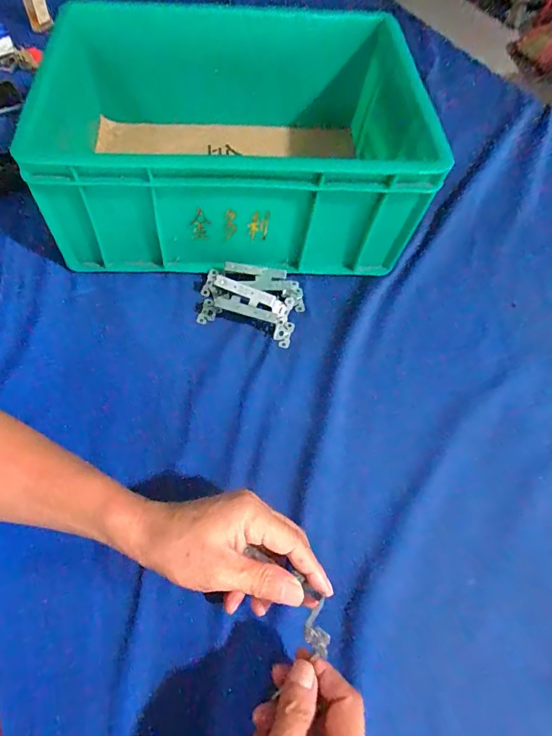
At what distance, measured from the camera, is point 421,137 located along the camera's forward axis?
44.5 centimetres

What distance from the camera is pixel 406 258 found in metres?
0.53

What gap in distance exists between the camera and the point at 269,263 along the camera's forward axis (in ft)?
1.59

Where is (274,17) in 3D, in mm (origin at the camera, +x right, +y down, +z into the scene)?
(-7, -410, 497)

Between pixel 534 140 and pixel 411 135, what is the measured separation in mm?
349

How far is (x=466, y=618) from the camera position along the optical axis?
34.1 cm

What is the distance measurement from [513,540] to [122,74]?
2.206 feet

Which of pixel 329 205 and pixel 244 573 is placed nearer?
pixel 244 573

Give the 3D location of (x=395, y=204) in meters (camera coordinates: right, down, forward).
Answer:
(0.115, -0.162, 0.429)

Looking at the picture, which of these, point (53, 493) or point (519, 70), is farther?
point (519, 70)

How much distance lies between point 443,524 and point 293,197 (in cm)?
33.3

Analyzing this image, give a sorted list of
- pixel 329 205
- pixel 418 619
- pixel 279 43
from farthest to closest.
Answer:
pixel 279 43 > pixel 329 205 > pixel 418 619

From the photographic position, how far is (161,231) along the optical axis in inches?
16.88

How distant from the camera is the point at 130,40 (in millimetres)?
482

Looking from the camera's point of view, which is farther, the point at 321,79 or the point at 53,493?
the point at 321,79

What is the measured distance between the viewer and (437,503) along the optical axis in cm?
38.0

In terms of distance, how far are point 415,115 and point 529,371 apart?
29.3 cm

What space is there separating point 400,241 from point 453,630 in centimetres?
37.9

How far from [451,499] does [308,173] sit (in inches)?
12.75

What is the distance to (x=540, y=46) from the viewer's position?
6.950 ft

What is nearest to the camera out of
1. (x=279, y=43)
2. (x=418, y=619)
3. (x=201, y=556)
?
(x=201, y=556)

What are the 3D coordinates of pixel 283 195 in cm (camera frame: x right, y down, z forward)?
(0.4, -16.5, 40.2)

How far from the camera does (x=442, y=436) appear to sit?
41.4 cm
